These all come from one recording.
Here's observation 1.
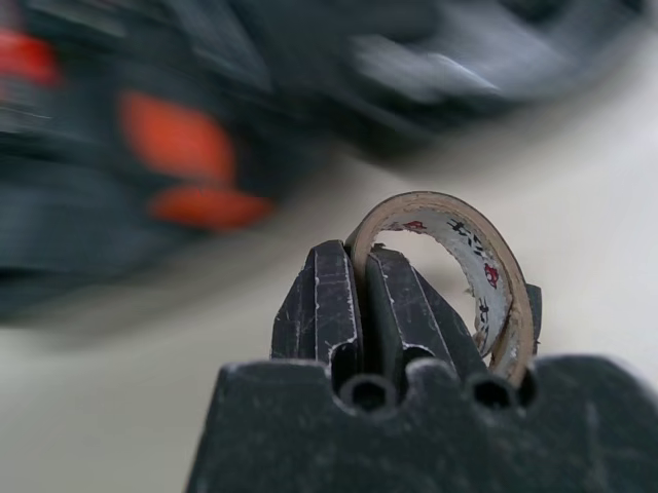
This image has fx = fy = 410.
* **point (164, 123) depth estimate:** 14.0 centimeters
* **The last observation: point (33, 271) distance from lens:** 12.1 centimeters
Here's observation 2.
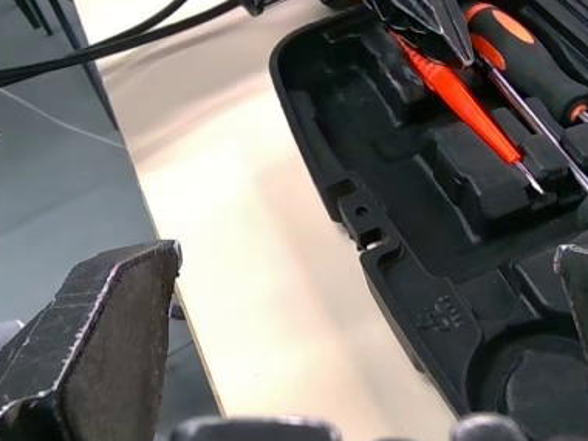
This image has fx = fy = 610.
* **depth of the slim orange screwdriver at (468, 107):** 26.5 centimeters
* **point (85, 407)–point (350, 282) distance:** 18.5 centimeters
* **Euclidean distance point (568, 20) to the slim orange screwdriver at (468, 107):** 7.3 centimeters
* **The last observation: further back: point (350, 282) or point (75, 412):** Point (350, 282)
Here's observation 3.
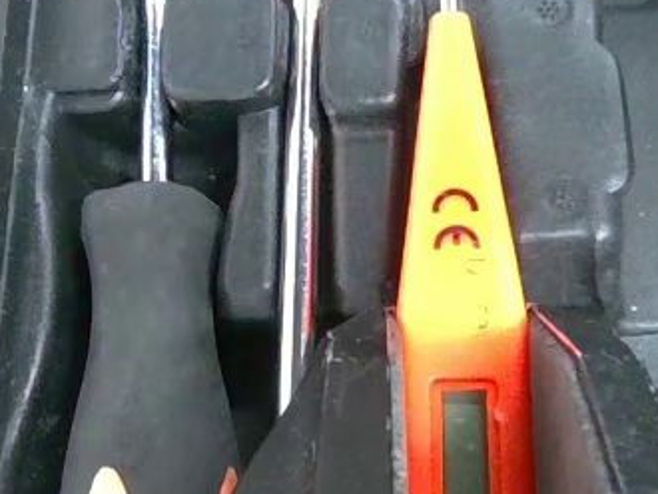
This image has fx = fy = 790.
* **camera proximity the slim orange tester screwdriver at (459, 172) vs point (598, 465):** Point (598, 465)
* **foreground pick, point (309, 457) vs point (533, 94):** Point (309, 457)
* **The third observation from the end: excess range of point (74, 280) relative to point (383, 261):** 3.4 centimeters
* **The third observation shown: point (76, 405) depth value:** 11.2 centimeters
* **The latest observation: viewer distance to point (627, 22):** 13.1 centimeters
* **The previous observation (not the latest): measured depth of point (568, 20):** 28.5 centimeters
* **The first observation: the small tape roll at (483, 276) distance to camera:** 11.5 centimeters
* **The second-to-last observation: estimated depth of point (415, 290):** 21.4 centimeters
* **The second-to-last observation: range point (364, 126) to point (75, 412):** 24.2 centimeters
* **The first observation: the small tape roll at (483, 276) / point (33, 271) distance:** 13.3 centimeters
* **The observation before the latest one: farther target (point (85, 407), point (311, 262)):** Point (311, 262)
